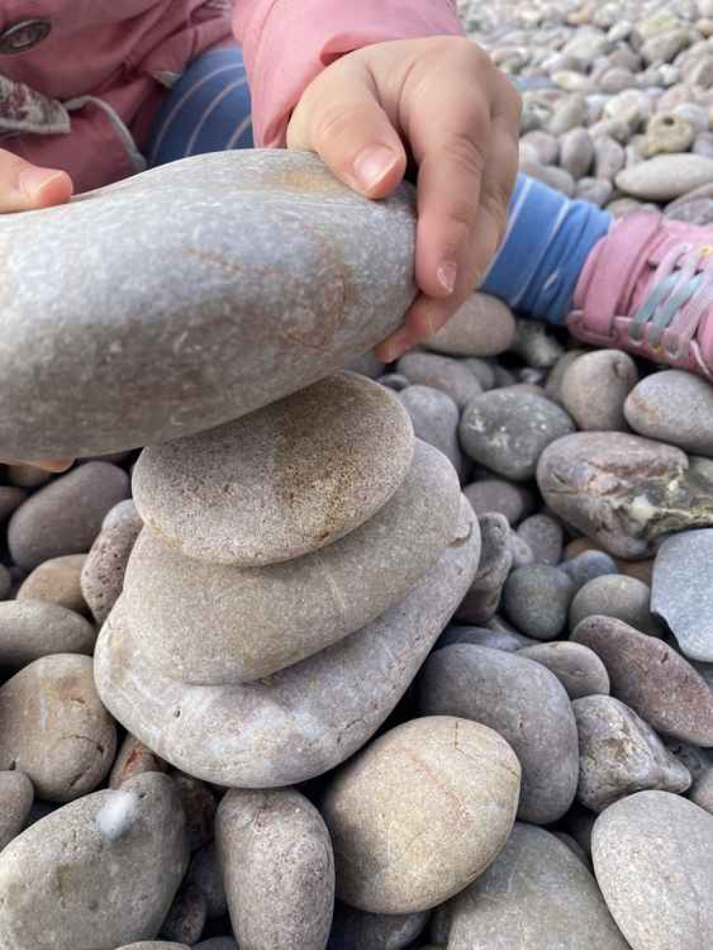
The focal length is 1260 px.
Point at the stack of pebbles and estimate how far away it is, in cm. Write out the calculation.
Position in the image: (286, 585)
Edge pixels: (166, 759), (403, 409)
Size in the image = √((403 − 166)² + (759 − 409)²) = 423 px
Physical size ≈ 11.5 cm
Depth = focal length × physical size ÷ size in the image = 1260 × 11.5 ÷ 423 = 34.3 cm
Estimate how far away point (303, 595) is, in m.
0.342
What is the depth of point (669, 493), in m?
0.438
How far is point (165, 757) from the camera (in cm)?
34.5
